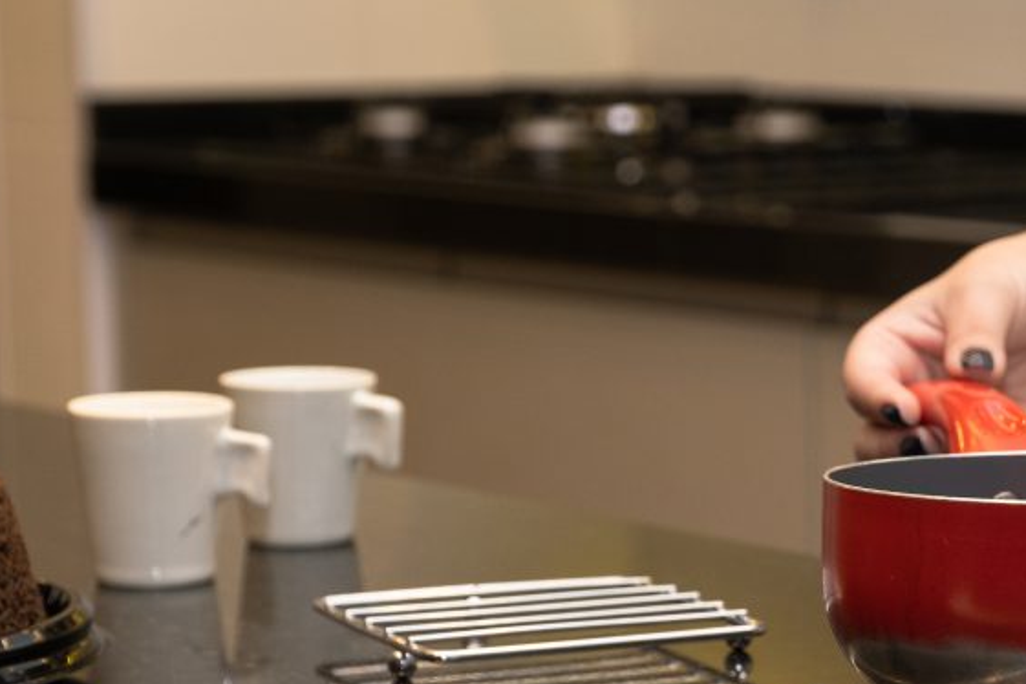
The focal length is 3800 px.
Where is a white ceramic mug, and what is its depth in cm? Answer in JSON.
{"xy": [161, 480], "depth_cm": 158.5}
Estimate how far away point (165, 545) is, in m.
1.587
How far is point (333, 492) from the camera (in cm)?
169.1
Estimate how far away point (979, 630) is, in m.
1.136
